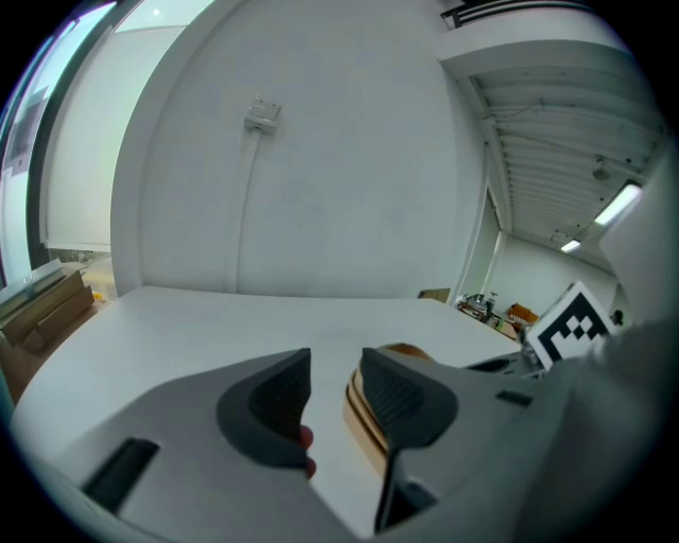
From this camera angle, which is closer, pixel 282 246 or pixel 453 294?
pixel 282 246

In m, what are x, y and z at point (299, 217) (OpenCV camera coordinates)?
(-0.117, -0.164, 0.468)

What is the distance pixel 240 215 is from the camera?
377mm

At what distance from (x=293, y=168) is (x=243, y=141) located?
15.7 cm

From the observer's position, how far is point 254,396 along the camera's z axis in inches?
1.83

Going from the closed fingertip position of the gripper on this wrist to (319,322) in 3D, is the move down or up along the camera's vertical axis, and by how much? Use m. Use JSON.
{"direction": "down", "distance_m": 0.073}

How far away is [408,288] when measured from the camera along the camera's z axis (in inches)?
35.78

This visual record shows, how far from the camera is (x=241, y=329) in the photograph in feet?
0.926

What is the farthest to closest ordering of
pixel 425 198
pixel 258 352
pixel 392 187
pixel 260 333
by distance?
pixel 425 198, pixel 392 187, pixel 260 333, pixel 258 352

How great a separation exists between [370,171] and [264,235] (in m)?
0.444

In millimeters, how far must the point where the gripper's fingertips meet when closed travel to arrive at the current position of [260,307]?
337

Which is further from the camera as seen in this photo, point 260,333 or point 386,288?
point 386,288

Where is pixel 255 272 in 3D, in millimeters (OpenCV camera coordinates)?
(-248, 2, 448)

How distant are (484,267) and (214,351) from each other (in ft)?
13.406

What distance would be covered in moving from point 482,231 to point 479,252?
363mm

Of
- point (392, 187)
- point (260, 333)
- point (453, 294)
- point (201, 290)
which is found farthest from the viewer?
point (453, 294)

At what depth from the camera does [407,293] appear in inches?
36.13

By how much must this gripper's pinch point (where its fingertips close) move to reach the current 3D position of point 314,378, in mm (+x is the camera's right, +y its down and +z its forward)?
(-45, 117, 116)

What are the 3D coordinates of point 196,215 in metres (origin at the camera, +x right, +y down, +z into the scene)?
(-0.362, -0.143, 0.319)

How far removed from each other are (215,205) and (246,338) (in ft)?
1.116

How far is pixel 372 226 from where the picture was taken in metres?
0.618

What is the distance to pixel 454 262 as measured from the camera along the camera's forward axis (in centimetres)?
121.9

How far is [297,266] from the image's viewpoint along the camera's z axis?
51.2cm

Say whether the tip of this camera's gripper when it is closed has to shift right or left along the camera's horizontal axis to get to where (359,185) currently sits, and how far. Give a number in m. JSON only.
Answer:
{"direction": "right", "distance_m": 0.068}

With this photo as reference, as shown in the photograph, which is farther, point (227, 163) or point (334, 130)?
point (334, 130)

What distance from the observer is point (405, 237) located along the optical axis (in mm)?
744

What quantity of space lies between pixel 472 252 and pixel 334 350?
71.47 inches
